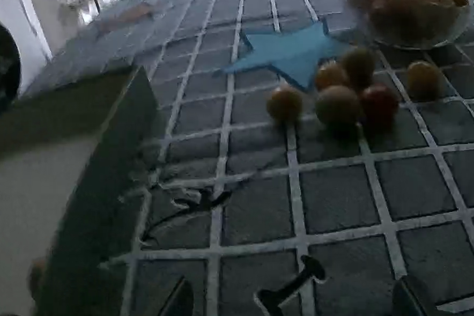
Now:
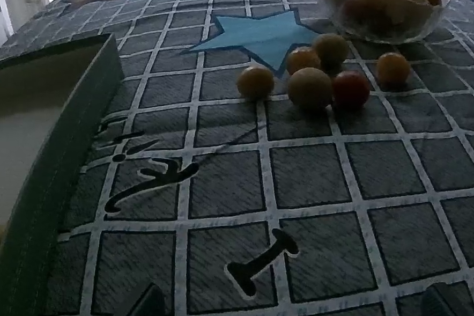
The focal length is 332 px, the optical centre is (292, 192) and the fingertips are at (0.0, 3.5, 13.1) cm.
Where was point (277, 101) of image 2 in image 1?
[307, 121]
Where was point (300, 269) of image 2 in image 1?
[326, 295]
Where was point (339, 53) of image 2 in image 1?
[367, 66]
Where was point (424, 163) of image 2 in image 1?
[456, 178]
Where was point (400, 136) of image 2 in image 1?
[431, 149]
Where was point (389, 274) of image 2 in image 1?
[416, 298]
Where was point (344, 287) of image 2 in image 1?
[369, 312]
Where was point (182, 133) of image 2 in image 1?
[213, 160]
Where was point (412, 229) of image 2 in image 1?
[441, 250]
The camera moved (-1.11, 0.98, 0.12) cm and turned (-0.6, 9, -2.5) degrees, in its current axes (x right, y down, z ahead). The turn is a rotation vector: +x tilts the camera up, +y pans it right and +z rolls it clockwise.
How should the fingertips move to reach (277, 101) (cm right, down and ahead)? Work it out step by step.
In image 1: (307, 121)
Lens distortion: small
Corrected for the turn = (307, 121) rotated by (0.6, -9, 2.5) degrees = (258, 117)
Parallax in x = 258 - 277 = -19 px
Pixels from centre = 258 - 292 = -34 px
Depth = (focal length × move right - pixels from centre × move ahead) / parallax = (332 × (-1.11) - (-34) × 0.12) / (-19) = (-368.52 - (-4.08)) / (-19) = -364.44 / (-19) = 19.2 cm
Right of the camera = (x - centre x) × depth / focal length = (277 - 292) × 19.2 / 332 = -0.9 cm
Down from the camera = (y - centre y) × depth / focal length = (101 - 192) × 19.2 / 332 = -5.3 cm
Offset = (right, down, depth) - fingertips = (-0.9, -5.3, 19.2) - (0.0, 3.5, 13.1) = (-0.9, -8.8, 6.1) cm
Between the fingers? no
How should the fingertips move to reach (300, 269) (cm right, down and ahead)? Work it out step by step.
In image 1: (326, 295)
Lens distortion: small
Corrected for the turn = (326, 295) rotated by (0.6, -9, 2.5) degrees = (269, 291)
Parallax in x = 269 - 300 = -31 px
Pixels from centre = 269 - 292 = -23 px
Depth = (focal length × move right - pixels from centre × move ahead) / parallax = (332 × (-1.11) - (-23) × 0.12) / (-31) = (-368.52 - (-2.76)) / (-31) = -365.76 / (-31) = 11.8 cm
Right of the camera = (x - centre x) × depth / focal length = (300 - 292) × 11.8 / 332 = 0.3 cm
Down from the camera = (y - centre y) × depth / focal length = (269 - 192) × 11.8 / 332 = 2.7 cm
Offset = (right, down, depth) - fingertips = (0.3, 2.7, 11.8) - (0.0, 3.5, 13.1) = (0.3, -0.8, -1.3) cm
Between the fingers? yes
